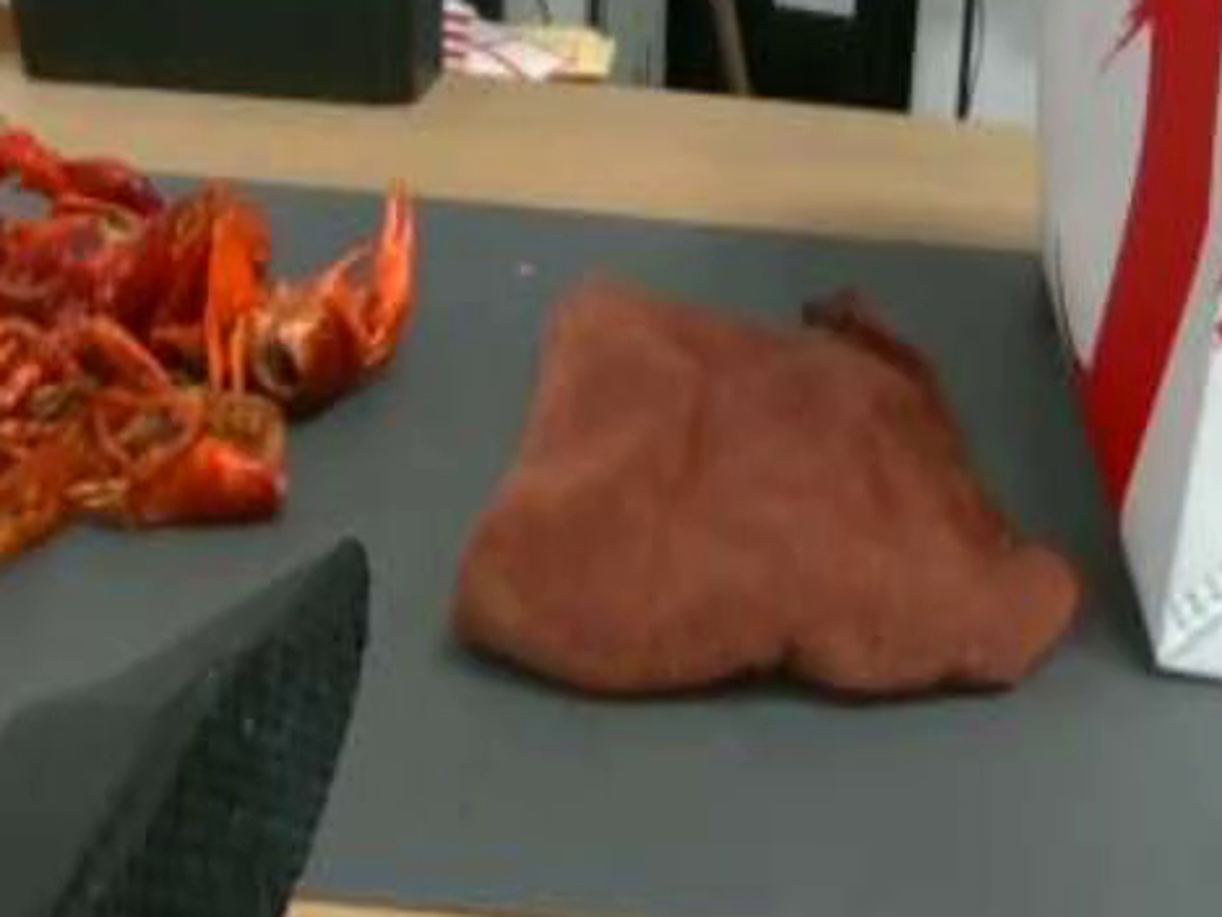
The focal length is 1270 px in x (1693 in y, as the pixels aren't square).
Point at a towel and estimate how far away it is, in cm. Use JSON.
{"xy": [759, 496], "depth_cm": 34.7}
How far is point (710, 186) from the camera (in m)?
0.678
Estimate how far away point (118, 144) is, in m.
0.653
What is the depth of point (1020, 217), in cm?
67.8
